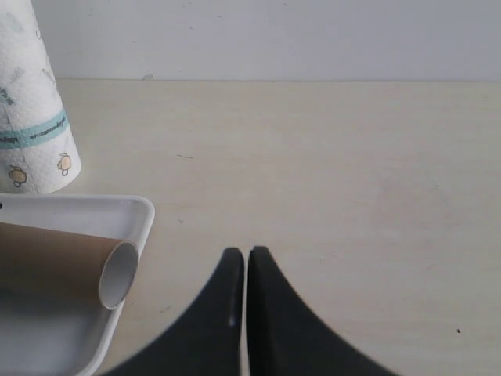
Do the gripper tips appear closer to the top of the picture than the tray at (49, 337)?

Yes.

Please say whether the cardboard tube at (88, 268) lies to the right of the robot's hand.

no

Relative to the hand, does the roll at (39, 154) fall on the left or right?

Going by the photo, left.

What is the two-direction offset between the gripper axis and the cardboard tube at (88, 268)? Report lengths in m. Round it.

Move the gripper 0.11m to the left and 0.08m down.

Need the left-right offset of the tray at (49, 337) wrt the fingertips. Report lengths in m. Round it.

Something like 0.14m to the left.

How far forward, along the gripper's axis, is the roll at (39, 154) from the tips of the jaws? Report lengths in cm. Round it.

28cm ahead.

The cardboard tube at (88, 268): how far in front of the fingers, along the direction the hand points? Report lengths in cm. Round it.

Approximately 12cm.

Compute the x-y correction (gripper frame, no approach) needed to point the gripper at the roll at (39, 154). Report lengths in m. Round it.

The alignment correction needed for the roll at (39, 154) in gripper coordinates is 0.21m to the left and 0.05m down.

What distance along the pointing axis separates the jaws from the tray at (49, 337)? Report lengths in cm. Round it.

13cm.

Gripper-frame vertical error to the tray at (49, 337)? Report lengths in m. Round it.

The up/down offset of the tray at (49, 337) from the tool axis, in the gripper's own frame, is 0.14m down.

